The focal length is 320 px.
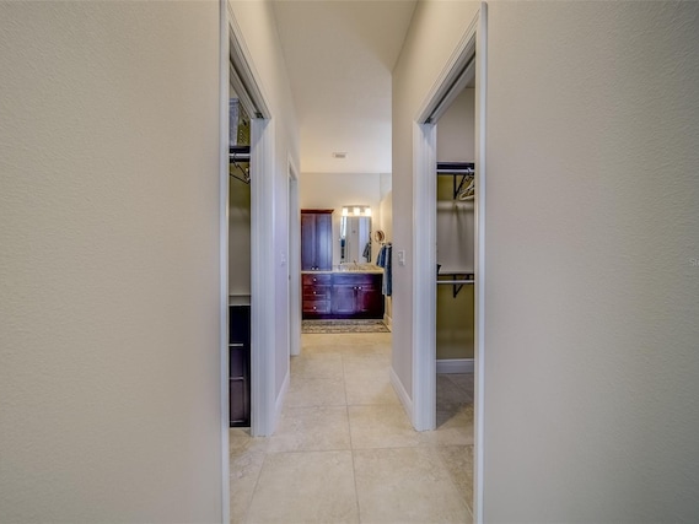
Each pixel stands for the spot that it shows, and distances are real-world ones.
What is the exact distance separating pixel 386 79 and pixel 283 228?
169 cm

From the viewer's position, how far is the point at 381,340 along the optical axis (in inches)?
168

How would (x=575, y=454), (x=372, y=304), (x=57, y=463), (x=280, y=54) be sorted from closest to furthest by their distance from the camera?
(x=57, y=463)
(x=575, y=454)
(x=280, y=54)
(x=372, y=304)

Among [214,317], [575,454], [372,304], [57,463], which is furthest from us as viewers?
[372,304]

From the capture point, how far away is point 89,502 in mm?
537

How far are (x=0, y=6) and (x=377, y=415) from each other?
2.45m

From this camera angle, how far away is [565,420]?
81 cm

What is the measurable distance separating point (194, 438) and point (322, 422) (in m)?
1.37

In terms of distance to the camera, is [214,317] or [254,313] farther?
[254,313]

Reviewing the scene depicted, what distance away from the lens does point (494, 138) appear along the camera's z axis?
1144 mm

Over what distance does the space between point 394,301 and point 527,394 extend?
1.78 meters

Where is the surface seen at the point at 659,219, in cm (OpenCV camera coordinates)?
(55, -8, 58)

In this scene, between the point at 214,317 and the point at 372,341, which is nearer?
the point at 214,317

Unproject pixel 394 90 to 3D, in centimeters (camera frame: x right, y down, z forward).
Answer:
(38, -147, 271)

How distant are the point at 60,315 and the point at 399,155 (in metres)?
2.45

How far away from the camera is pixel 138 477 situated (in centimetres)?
67

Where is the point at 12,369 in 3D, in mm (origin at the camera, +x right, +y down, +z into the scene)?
(-455, 146, 412)

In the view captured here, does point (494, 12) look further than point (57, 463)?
Yes

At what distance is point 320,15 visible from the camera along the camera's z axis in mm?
2120

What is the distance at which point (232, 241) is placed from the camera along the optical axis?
7.77ft

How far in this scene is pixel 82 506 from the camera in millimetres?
524

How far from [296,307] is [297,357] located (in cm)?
57

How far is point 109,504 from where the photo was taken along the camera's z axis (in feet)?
1.92
